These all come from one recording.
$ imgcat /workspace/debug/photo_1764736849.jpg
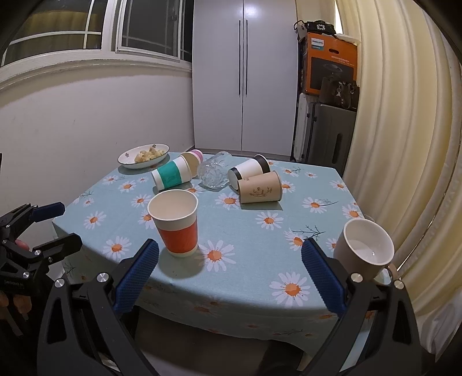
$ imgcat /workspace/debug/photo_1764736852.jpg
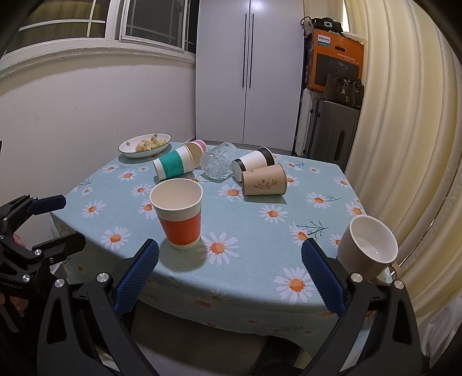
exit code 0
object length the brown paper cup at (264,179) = 90 millimetres
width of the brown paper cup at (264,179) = 57 millimetres
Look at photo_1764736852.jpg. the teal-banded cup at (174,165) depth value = 408 millimetres
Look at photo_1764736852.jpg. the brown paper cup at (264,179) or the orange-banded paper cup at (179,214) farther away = The brown paper cup
